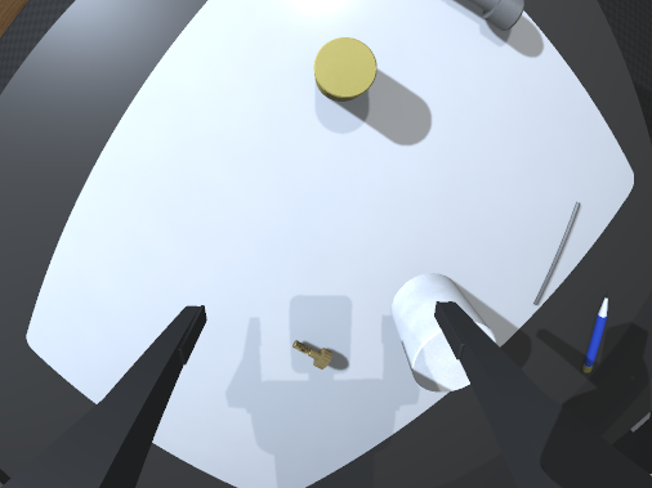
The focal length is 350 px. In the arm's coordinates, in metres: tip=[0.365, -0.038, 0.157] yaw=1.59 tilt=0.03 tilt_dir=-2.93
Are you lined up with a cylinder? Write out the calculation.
Cylinder: pixel (427, 334)
Spot straight below the gripper: (319, 218)
Offset right in the picture ≈ 0.052 m
Offset up in the picture ≈ -0.045 m
Picture right, in the arm's axes = (cos(yaw), sin(yaw)) = (cos(1.59), sin(1.59)) = (-0.019, 1.000)
Picture up, in the arm's axes = (-sin(yaw), cos(yaw)) = (-1.000, -0.019)
Move = offset right × picture right + offset up × picture up = 0.052 × (-0.019, 1.000) + (-0.045) × (-1.000, -0.019) = (0.044, 0.053) m
Target = tip + move = (0.365, -0.038) + (0.044, 0.053) = (0.409, 0.015) m
Distance to move = √(0.044² + 0.053²) = 0.069 m
Lined up (within 0.02 m)? 0.069 ≥ 0.02, so no
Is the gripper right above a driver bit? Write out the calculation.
Driver bit: pixel (558, 253)
Spot straight below the gripper: (319, 218)
Offset right in the picture ≈ 0.170 m
Offset up in the picture ≈ -0.028 m
Picture right, in the arm's axes = (cos(yaw), sin(yaw)) = (cos(1.59), sin(1.59)) = (-0.019, 1.000)
Picture up, in the arm's axes = (-sin(yaw), cos(yaw)) = (-1.000, -0.019)
Move = offset right × picture right + offset up × picture up = 0.170 × (-0.019, 1.000) + (-0.028) × (-1.000, -0.019) = (0.025, 0.171) m
Target = tip + move = (0.365, -0.038) + (0.025, 0.171) = (0.390, 0.133) m
Distance to move = √(0.025² + 0.171²) = 0.173 m
Lined up (within 0.02 m)? 0.173 ≥ 0.02, so no
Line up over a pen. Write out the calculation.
Pen: pixel (595, 336)
Spot straight below the gripper: (319, 218)
Offset right in the picture ≈ 0.240 m
Offset up in the picture ≈ -0.112 m
Picture right, in the arm's axes = (cos(yaw), sin(yaw)) = (cos(1.59), sin(1.59)) = (-0.019, 1.000)
Picture up, in the arm's axes = (-sin(yaw), cos(yaw)) = (-1.000, -0.019)
Move = offset right × picture right + offset up × picture up = 0.240 × (-0.019, 1.000) + (-0.112) × (-1.000, -0.019) = (0.107, 0.242) m
Target = tip + move = (0.365, -0.038) + (0.107, 0.242) = (0.472, 0.204) m
Distance to move = √(0.107² + 0.242²) = 0.265 m
Lined up to begin with (within 0.02 m)? 0.265 ≥ 0.02, so no
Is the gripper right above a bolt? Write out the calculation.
Bolt: pixel (318, 356)
Spot straight below the gripper: (319, 218)
Offset right in the picture ≈ -0.003 m
Offset up in the picture ≈ -0.092 m
Picture right, in the arm's axes = (cos(yaw), sin(yaw)) = (cos(1.59), sin(1.59)) = (-0.019, 1.000)
Picture up, in the arm's axes = (-sin(yaw), cos(yaw)) = (-1.000, -0.019)
Move = offset right × picture right + offset up × picture up = -0.003 × (-0.019, 1.000) + (-0.092) × (-1.000, -0.019) = (0.092, -0.001) m
Target = tip + move = (0.365, -0.038) + (0.092, -0.001) = (0.457, -0.039) m
Distance to move = √(0.092² + (-0.001)²) = 0.092 m
Lined up (within 0.02 m)? 0.092 ≥ 0.02, so no
